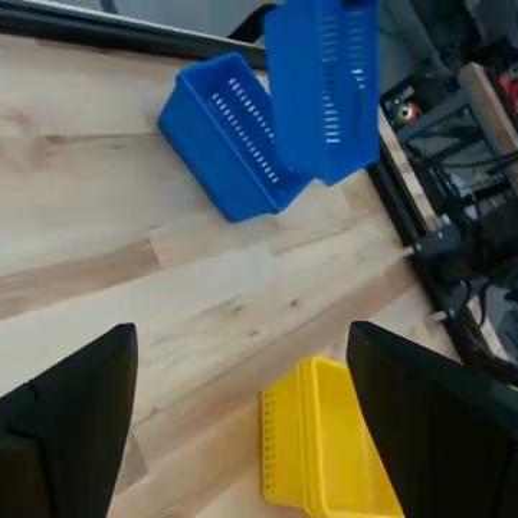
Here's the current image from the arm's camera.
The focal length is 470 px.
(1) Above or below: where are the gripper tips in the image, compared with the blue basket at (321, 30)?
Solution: Below
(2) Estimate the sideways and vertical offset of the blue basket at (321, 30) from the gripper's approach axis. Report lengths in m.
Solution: Right by 0.079 m; up by 0.100 m
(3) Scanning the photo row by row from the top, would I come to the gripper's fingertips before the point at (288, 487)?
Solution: Yes
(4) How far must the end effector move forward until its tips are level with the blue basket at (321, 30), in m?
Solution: ~0.285 m
